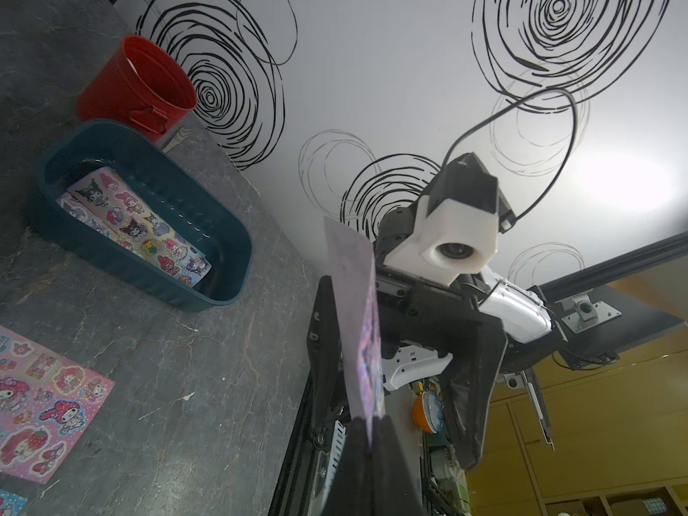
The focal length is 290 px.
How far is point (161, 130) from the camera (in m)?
0.411
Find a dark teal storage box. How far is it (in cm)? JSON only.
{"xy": [104, 144], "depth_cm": 36.9}
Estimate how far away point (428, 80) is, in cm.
58.1
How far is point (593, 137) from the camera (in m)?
0.604
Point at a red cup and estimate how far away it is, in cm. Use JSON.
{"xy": [142, 93], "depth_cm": 36.7}
